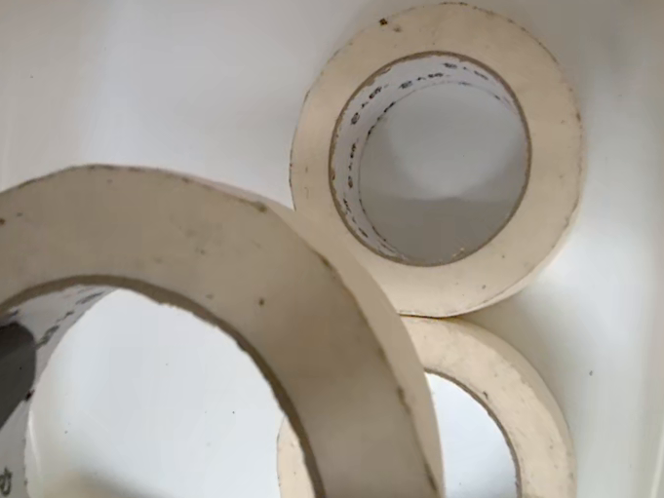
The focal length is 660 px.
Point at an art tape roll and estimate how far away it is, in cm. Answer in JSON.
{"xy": [446, 44], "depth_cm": 26.0}
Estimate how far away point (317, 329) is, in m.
0.102
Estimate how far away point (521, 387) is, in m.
0.237
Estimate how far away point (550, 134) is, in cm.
24.1
